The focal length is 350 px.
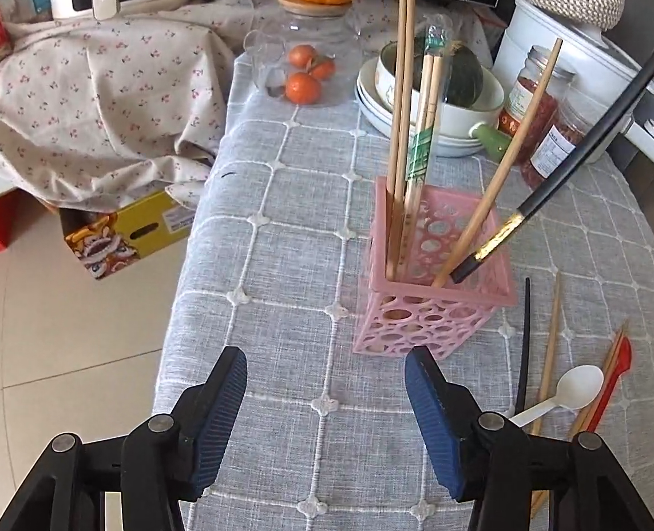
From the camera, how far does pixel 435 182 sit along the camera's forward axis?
0.346 m

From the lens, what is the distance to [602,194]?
0.388m

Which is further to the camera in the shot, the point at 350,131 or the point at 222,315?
the point at 350,131

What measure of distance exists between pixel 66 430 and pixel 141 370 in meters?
0.193

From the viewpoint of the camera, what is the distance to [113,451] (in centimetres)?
6.5

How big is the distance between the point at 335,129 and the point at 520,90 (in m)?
0.220

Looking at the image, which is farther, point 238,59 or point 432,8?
point 432,8

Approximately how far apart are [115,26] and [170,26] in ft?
0.266

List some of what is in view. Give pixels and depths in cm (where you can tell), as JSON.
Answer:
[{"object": "tablecloth", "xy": [281, 245], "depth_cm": 28.3}, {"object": "pink holder", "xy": [430, 291], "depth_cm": 16.6}, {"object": "black chopstick", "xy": [585, 154]}]

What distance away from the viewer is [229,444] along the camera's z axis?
19.9cm

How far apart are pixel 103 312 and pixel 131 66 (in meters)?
0.430

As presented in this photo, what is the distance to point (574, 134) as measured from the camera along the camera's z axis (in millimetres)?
287

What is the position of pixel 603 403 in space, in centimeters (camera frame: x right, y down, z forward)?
(25.3, 12.7, 22.8)

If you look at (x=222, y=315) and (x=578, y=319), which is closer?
(x=222, y=315)

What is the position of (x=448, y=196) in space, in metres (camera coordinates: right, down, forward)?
(0.074, -0.042, 0.202)

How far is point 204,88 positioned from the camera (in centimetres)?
43.6

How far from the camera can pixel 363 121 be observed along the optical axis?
383mm

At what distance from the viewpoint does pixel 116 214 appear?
0.504m
